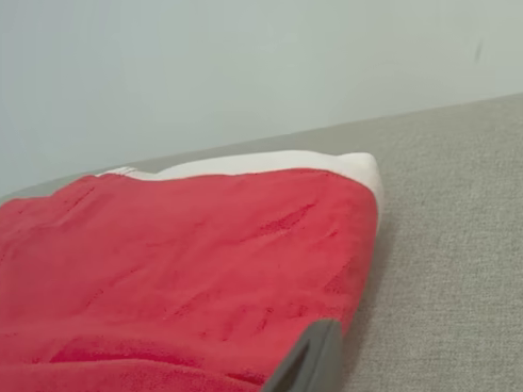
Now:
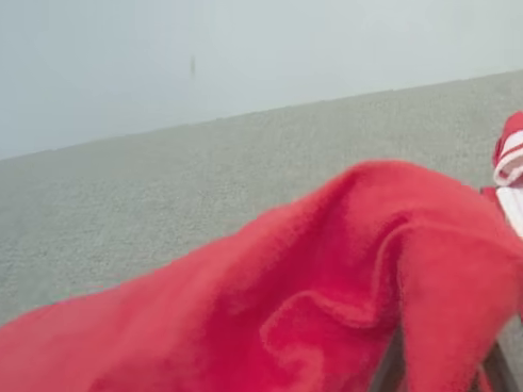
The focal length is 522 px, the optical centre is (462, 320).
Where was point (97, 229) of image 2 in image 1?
[473, 189]
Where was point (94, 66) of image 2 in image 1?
[396, 55]
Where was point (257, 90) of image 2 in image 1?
out of view
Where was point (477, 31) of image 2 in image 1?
out of view
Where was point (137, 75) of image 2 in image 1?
[433, 63]
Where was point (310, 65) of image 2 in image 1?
out of view
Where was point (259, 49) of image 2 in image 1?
out of view
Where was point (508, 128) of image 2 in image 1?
out of view
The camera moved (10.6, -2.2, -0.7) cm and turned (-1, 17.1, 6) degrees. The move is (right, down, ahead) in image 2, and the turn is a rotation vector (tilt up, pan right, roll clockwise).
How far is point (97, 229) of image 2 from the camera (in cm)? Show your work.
In image 1: (473, 189)
Lens distortion: too large to triangulate
Depth: about 26.3 cm
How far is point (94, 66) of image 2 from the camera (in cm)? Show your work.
In image 1: (396, 55)
Lens distortion: too large to triangulate
Depth: about 49.9 cm
